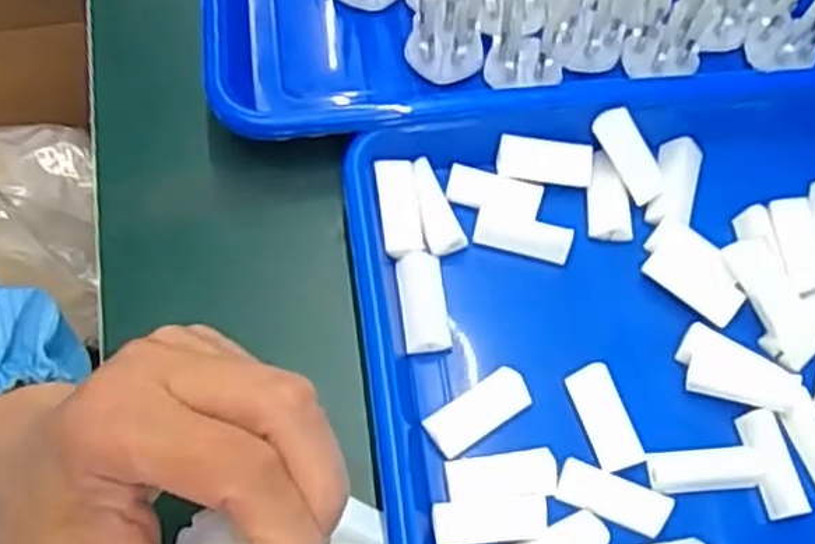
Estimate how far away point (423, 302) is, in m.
0.397
